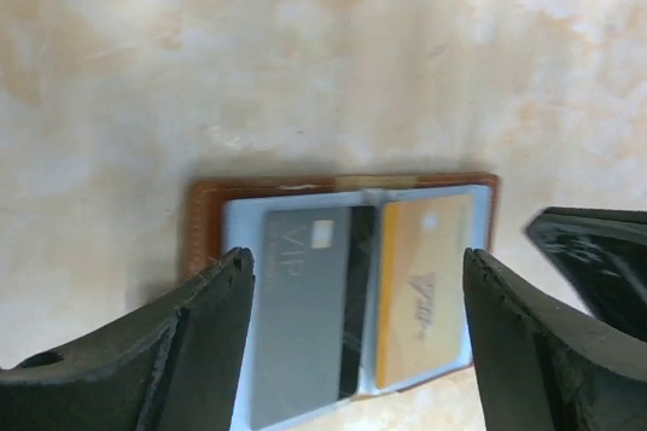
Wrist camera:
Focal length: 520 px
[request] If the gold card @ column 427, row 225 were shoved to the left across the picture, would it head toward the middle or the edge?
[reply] the middle
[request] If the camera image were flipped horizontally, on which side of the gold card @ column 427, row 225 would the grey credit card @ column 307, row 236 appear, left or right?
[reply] right
